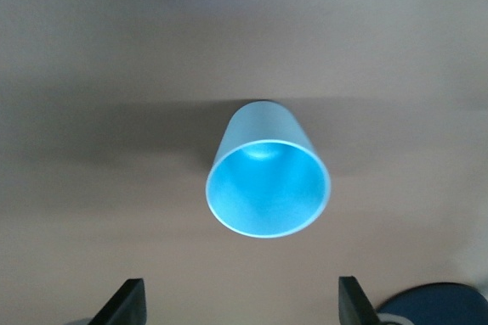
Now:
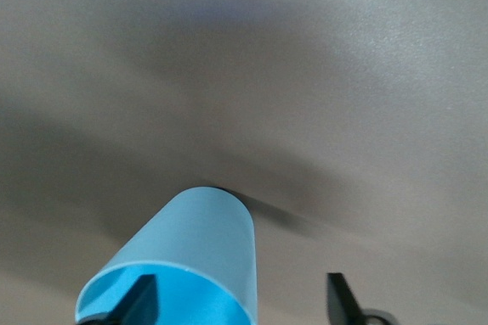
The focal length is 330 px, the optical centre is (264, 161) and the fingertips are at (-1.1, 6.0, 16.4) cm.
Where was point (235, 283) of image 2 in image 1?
[300, 141]
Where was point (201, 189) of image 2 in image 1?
[247, 106]
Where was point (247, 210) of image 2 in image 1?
[285, 107]
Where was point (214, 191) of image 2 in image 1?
[257, 102]
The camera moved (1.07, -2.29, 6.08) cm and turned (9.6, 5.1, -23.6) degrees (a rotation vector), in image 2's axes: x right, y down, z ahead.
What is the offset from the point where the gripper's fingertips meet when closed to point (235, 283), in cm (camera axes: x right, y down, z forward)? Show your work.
In image 1: (300, 141)
Lens distortion: small
With the camera's turn undone = (300, 141) rotated by (-9.6, -5.1, 23.6) degrees = (265, 205)
Parallax in y = 205 - 283 = -78 px
Pixels from centre = 205 - 161 = 44 px
Depth = (focal length * move down - pixels from centre * move ahead) / parallax = (330 * (-2.29) - 44 * 6.08) / (-78) = (-755.7 - 267.52) / (-78) = -1023.22 / (-78) = 13.1 cm
Right of the camera = (x - centre x) * depth / focal length = (235 - 264) * 13.1 / 330 = -1.2 cm
Down from the camera = (y - centre y) * depth / focal length = (283 - 161) * 13.1 / 330 = 4.8 cm
Offset = (right, down, depth) - fingertips = (-1.2, 4.8, 13.1) - (-1.1, 6.0, 16.4) = (-0.1, -1.2, -3.3) cm
Between the fingers? maybe
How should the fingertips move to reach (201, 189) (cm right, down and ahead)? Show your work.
In image 1: (247, 106)
Lens distortion: small
With the camera's turn undone = (247, 106) rotated by (-9.6, -5.1, 23.6) degrees = (231, 152)
Parallax in y = 152 - 189 = -37 px
Pixels from centre = 152 - 161 = -9 px
Depth = (focal length * move down - pixels from centre * move ahead) / parallax = (330 * (-2.29) - (-9) * 6.08) / (-37) = (-755.7 - (-54.72)) / (-37) = -700.98 / (-37) = 18.9 cm
Right of the camera = (x - centre x) * depth / focal length = (201 - 264) * 18.9 / 330 = -3.6 cm
Down from the camera = (y - centre y) * depth / focal length = (189 - 161) * 18.9 / 330 = 1.6 cm
Offset = (right, down, depth) - fingertips = (-3.6, 1.6, 18.9) - (-1.1, 6.0, 16.4) = (-2.5, -4.4, 2.5) cm
Between the fingers? no
